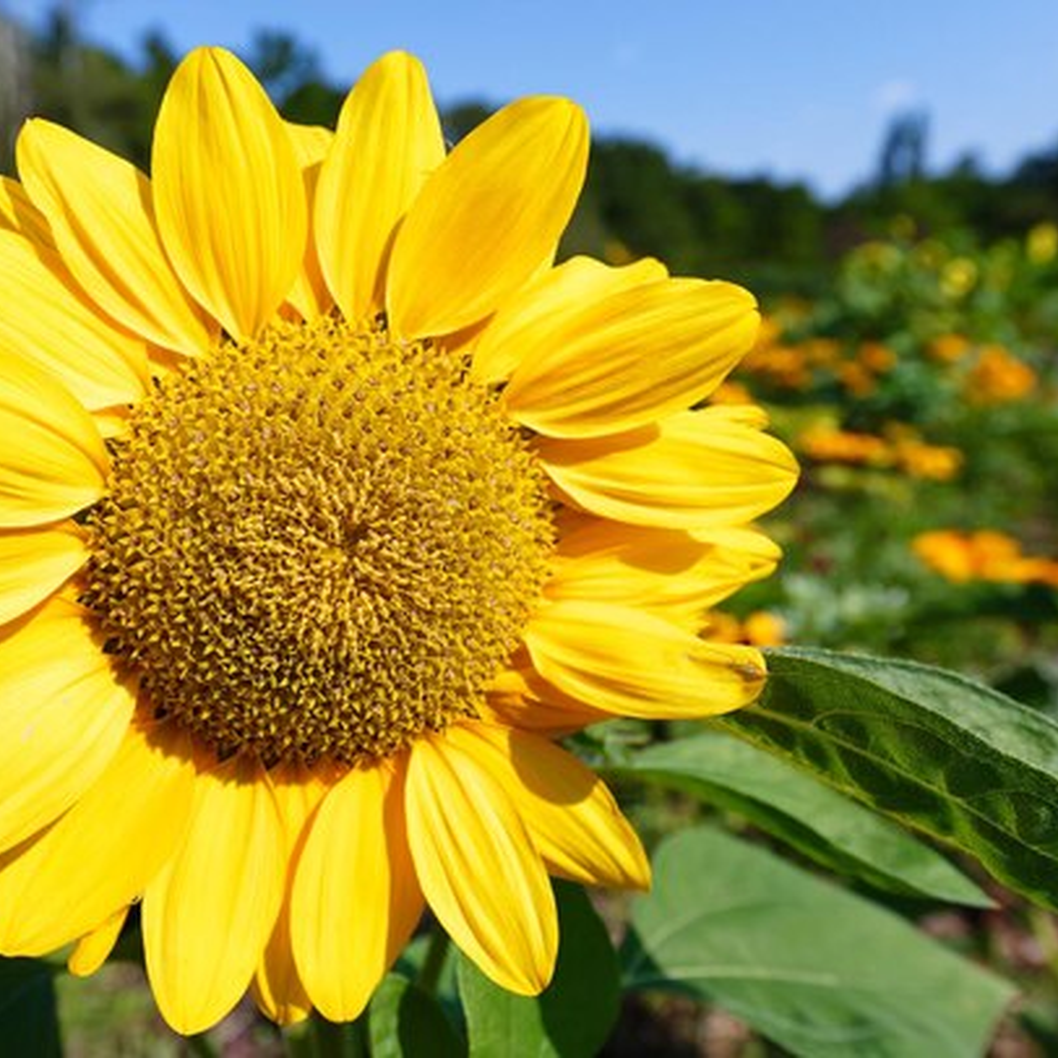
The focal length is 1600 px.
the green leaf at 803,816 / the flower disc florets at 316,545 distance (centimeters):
11.0
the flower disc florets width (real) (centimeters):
8.0
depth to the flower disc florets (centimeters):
27.7
